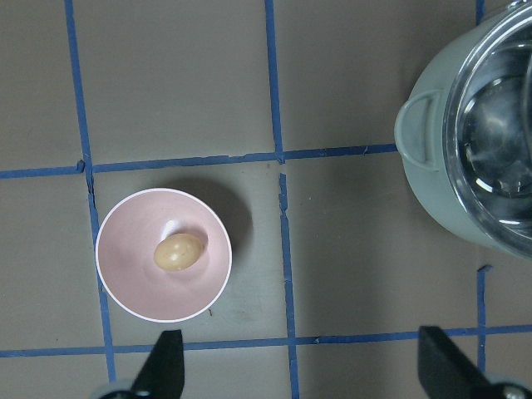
Using the camera's axis convention (x right, y down, z forward), give the vector in inches that goes from the gripper's fingertips to the egg.
=> (-4.6, 0.0, 11.3)
Please determine the vector pointing from the gripper's fingertips to the lid, with components in inches along the camera axes (x right, y down, z forward).
=> (8.7, -5.9, 9.7)
